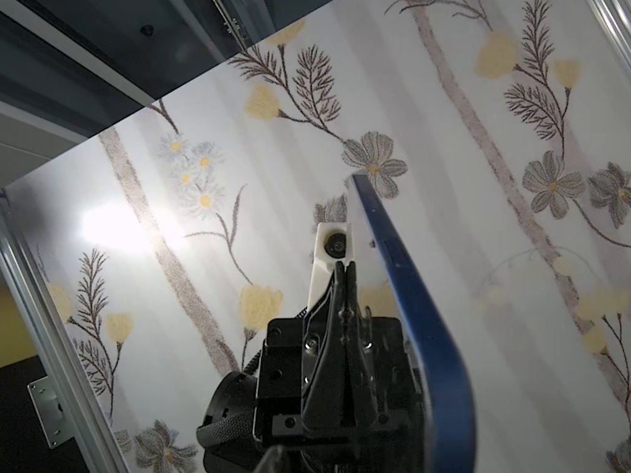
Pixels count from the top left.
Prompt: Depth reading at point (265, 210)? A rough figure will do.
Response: approx. 71 centimeters

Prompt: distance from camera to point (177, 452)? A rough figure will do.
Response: approx. 71 centimeters

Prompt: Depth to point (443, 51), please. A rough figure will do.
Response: approx. 68 centimeters

